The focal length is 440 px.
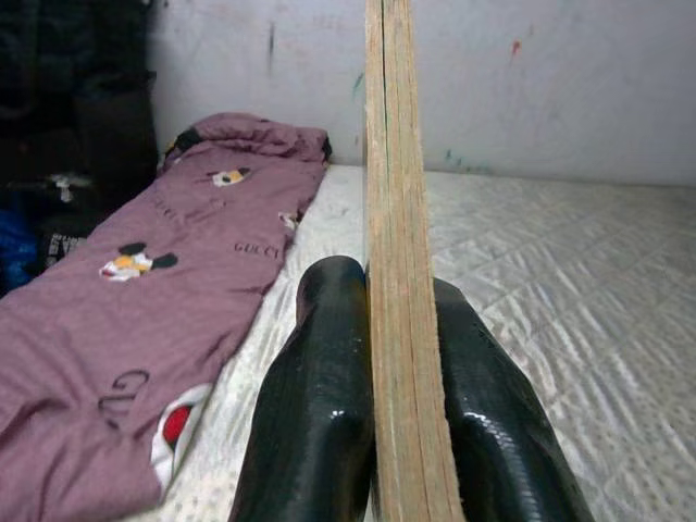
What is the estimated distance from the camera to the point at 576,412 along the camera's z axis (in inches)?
23.14

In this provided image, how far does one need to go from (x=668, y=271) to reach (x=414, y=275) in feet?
3.647

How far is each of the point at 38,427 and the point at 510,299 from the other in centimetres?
72.4

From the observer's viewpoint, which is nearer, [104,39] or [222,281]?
[222,281]

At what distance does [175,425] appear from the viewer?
1.677 feet

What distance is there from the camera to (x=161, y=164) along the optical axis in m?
1.467

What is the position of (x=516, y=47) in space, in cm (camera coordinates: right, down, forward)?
(49.1, -61.9, 130.2)

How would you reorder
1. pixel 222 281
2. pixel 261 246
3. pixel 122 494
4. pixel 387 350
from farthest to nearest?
1. pixel 261 246
2. pixel 222 281
3. pixel 122 494
4. pixel 387 350

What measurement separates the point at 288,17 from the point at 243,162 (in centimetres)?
44.7

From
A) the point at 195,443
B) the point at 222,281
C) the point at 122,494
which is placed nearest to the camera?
the point at 122,494

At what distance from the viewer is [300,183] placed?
1210 mm

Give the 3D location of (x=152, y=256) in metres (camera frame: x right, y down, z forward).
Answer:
(-0.387, -0.002, 0.867)

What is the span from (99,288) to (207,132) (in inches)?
30.27

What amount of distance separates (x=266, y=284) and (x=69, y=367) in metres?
0.329

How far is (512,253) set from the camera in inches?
38.30

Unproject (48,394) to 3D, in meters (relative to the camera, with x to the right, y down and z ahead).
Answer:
(-0.362, 0.165, 0.531)

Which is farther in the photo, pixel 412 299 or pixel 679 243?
pixel 679 243

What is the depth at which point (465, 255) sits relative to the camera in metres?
0.956

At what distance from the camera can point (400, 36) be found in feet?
0.277

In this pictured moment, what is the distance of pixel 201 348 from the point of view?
2.089 ft

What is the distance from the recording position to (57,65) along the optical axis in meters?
1.002

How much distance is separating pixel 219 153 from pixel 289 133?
0.227 metres
